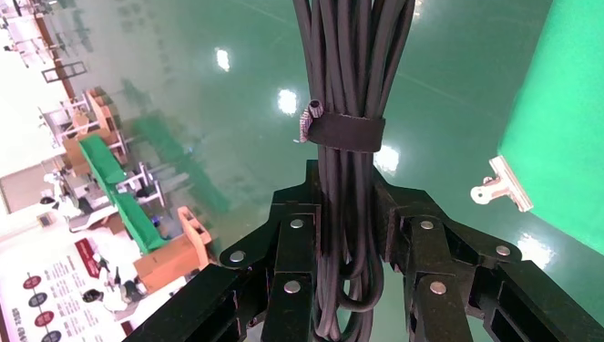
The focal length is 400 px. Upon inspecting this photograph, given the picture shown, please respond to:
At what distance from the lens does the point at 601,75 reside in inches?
14.83

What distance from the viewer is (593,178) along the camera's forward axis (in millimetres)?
426

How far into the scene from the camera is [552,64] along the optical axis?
410 millimetres

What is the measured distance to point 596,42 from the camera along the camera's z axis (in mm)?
368

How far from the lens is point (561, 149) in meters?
0.442
